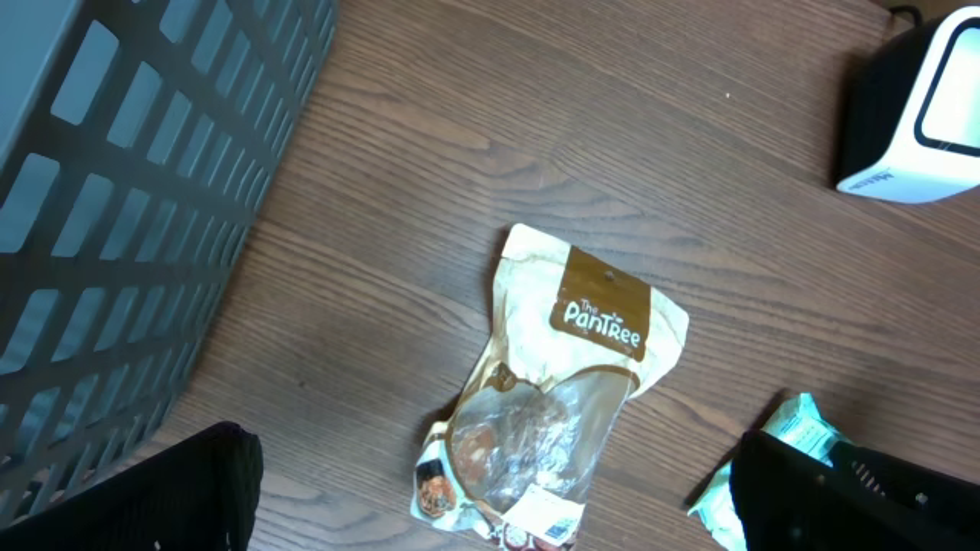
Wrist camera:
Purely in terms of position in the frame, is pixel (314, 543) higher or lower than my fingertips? Lower.
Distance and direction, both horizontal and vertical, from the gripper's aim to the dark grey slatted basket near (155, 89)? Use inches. left: 4.4 / up: 2.2
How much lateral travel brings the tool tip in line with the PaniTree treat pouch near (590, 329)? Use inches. right: 2.5
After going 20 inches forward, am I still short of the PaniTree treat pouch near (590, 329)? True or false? False.
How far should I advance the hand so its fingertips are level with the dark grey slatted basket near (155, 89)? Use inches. 4.1
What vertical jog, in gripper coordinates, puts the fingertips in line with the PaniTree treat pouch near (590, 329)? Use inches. down: 4.1
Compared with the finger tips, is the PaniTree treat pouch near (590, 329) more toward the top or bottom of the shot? Top.
